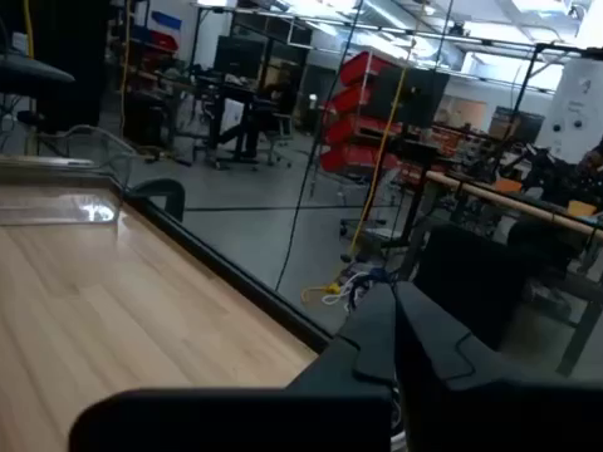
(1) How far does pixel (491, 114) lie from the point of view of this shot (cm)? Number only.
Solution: 437
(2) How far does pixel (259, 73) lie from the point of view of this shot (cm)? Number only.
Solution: 438
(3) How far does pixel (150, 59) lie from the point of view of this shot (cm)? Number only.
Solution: 472
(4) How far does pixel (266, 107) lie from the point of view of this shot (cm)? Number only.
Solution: 473
